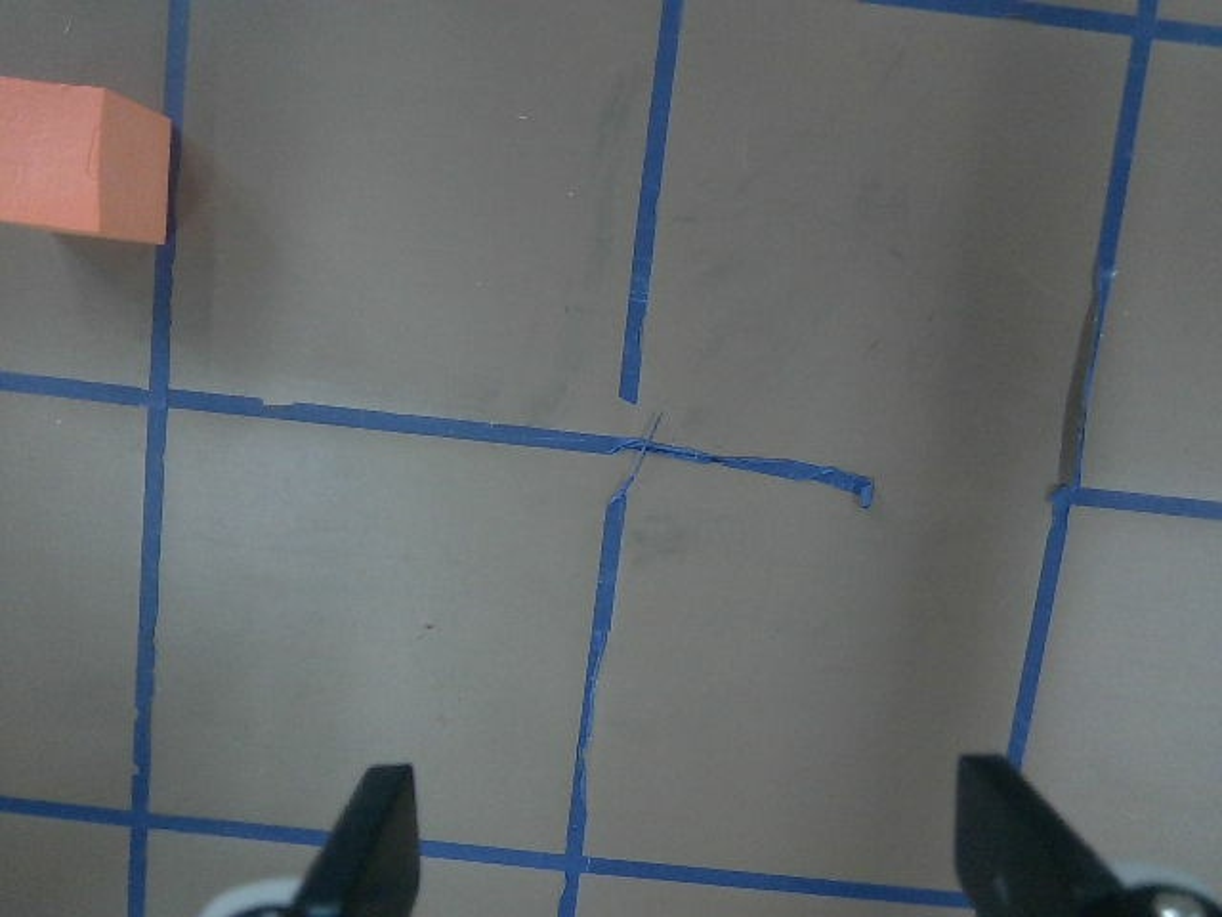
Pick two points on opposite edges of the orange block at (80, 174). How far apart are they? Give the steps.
Physical size ≈ 6.4 cm
Opposite edges: (74, 232), (90, 86)
Size in pixels = √((90 - 74)² + (232 - 86)²) = 147 px
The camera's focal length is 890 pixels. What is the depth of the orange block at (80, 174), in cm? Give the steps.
Distance = focal length · physical size / size in pixels = 890 · 6.4 / 147 = 38.7 cm
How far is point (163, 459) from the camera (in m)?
0.47
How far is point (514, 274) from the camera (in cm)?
45.6
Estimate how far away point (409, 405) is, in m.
0.47
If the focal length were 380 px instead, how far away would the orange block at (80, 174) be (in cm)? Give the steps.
Distance = focal length · physical size / size in pixels = 380 · 6.4 / 147 = 16.5 cm
